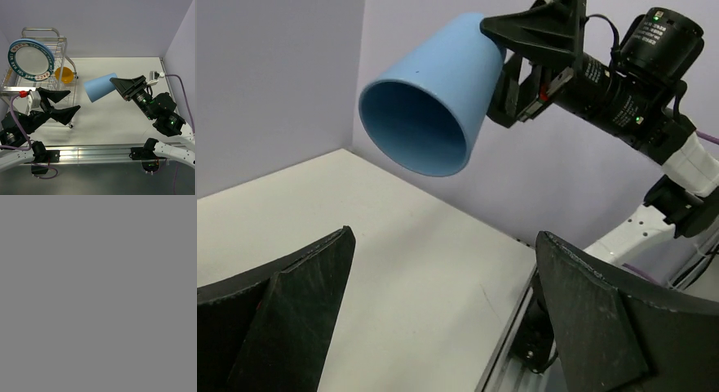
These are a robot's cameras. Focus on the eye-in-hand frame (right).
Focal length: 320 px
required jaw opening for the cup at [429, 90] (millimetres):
75
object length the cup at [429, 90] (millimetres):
122
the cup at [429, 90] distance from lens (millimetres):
191
